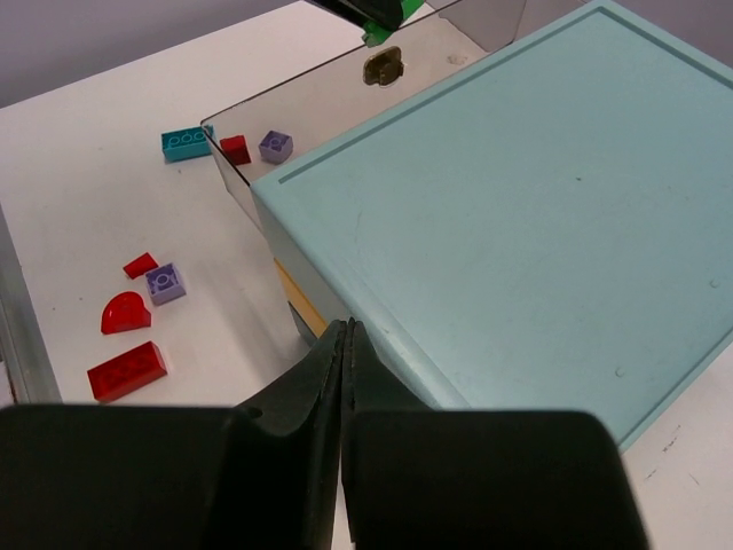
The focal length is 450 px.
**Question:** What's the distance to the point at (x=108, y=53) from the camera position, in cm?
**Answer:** 69.3

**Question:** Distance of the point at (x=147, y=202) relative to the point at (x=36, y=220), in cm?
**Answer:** 13.3

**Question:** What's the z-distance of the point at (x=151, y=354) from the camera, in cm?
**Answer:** 43.6

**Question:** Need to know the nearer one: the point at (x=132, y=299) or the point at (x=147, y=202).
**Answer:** point at (x=132, y=299)

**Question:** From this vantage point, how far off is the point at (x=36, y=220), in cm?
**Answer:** 54.1

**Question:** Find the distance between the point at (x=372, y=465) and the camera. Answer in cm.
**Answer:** 3.2

